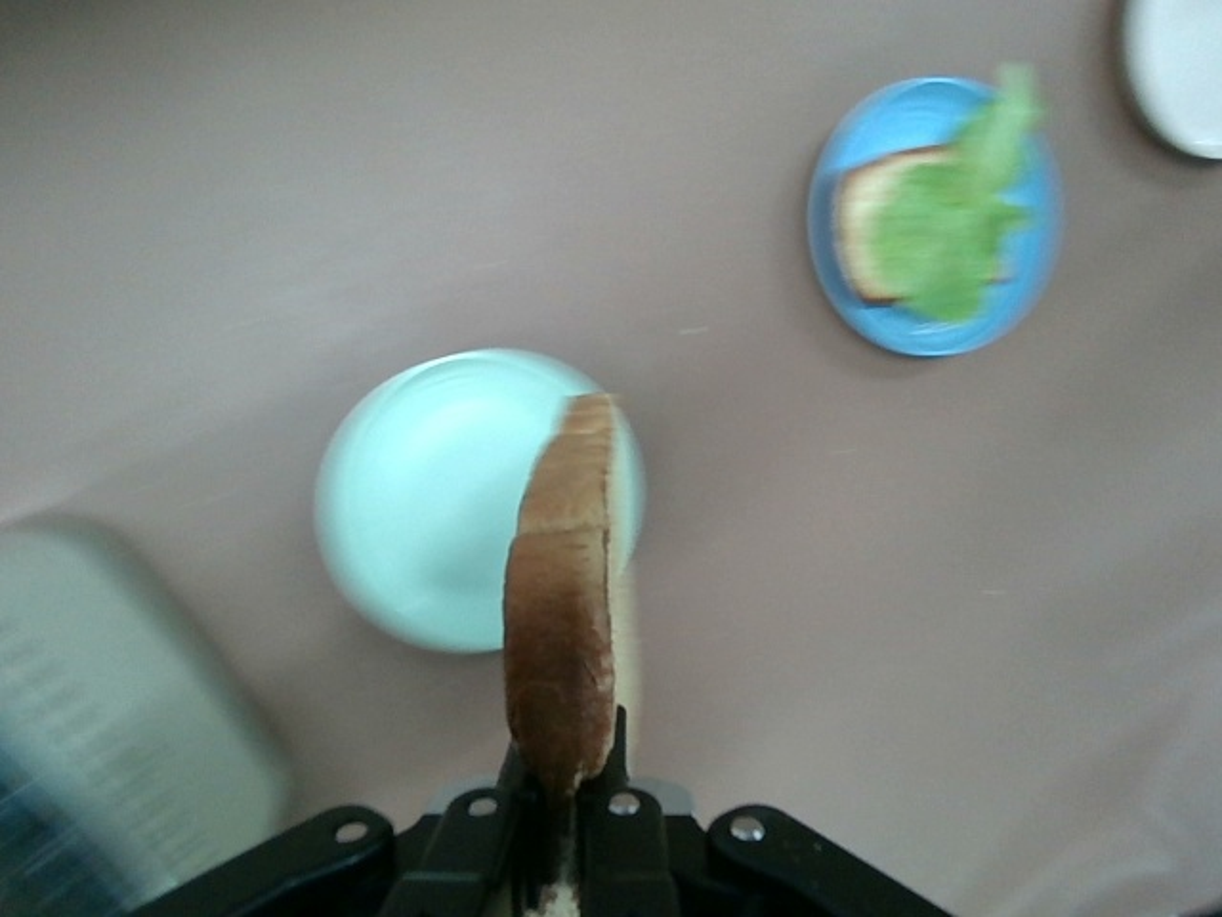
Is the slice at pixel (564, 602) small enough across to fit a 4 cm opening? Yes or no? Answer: yes
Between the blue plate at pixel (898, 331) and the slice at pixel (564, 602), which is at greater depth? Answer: the blue plate
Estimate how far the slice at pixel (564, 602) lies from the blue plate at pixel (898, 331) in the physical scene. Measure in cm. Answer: 49 cm
